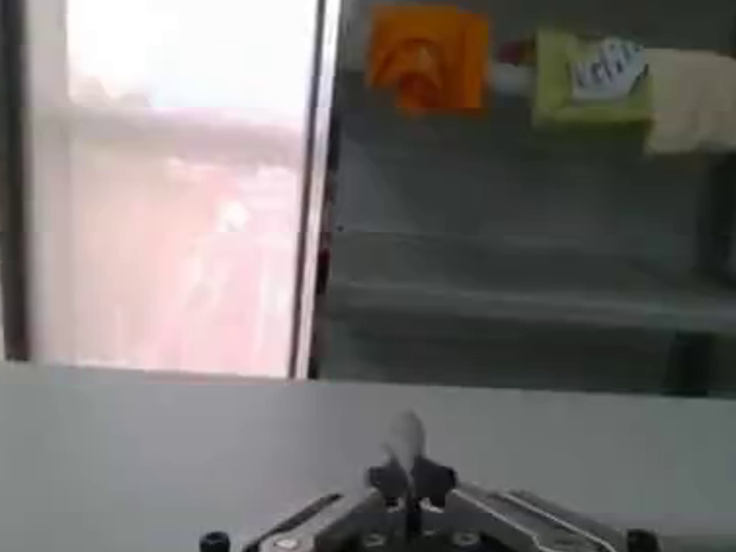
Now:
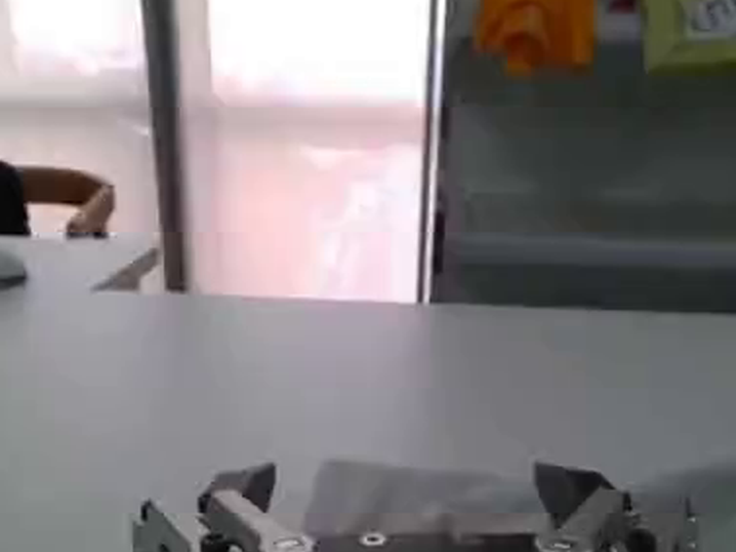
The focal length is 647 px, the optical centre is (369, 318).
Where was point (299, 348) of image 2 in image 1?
[158, 450]
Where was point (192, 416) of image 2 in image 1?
out of view
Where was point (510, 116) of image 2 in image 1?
[393, 153]
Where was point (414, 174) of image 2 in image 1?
[292, 205]
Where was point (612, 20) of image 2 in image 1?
[501, 69]
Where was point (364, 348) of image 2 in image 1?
[242, 449]
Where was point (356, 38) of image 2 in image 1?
[233, 56]
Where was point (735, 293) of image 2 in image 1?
[600, 341]
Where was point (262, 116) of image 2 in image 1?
[124, 129]
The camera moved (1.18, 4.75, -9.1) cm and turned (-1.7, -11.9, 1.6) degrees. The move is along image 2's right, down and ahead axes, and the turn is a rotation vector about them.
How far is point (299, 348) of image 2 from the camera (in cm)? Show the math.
In image 1: (158, 450)
Lens distortion: small
Without the rotation = (158, 450) rotated by (1.7, 11.9, -1.6) degrees = (303, 429)
Shift in y = 429 - 348 = 81 px
Pixels from centre = 429 - 318 = 111 px
Depth = (focal length * move down - pixels from centre * move ahead) / shift = (647 * 4.75 - 111 * (-9.1)) / 81 = (3073.25 - (-1010.1)) / 81 = 4083.35 / 81 = 50.4 cm
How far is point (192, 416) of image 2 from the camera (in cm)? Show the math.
In image 1: out of view, so can't triangulate
Depth ≈ 40.2 cm
